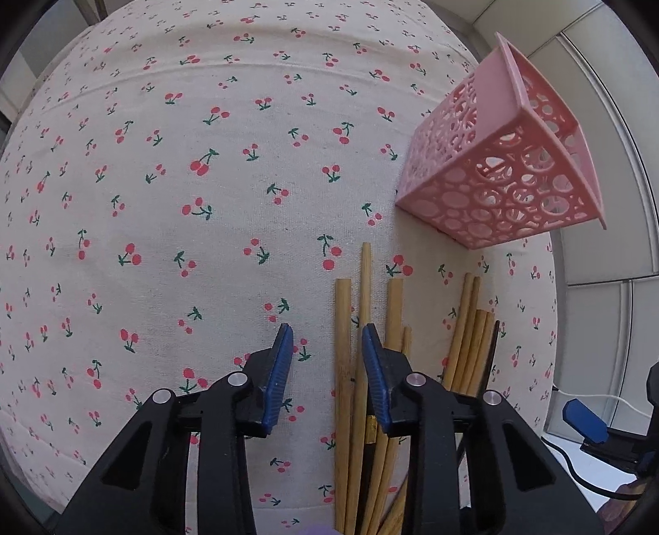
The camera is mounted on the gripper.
In the actual world, the point at (366, 120) is how far from the pink basket near (503, 164)?
Options: 4.8cm | 46.8cm | 21.9cm | 10.3cm
=> 10.3cm
How far away from the viewer does the pink basket near (503, 164) sit?
Options: 7.7cm | 14.9cm
=> 7.7cm
Depth estimate for the point at (219, 232), please.
Options: 38.2cm | 12.1cm | 21.5cm
=> 12.1cm
How far off is the point at (539, 323) from whoever took this picture?
Options: 9.9cm | 30.2cm | 17.3cm
=> 17.3cm
Which is the closer of the two, the point at (496, 366) or the point at (325, 409)?
Options: the point at (496, 366) | the point at (325, 409)
=> the point at (325, 409)
How far apart are the point at (476, 90) and the point at (320, 294) in real space, point to point?
Options: 13.1cm | 22.7cm
=> 13.1cm
Tell me the distance from the viewpoint to the point at (476, 90).
Options: 15.7cm | 8.5cm
=> 8.5cm
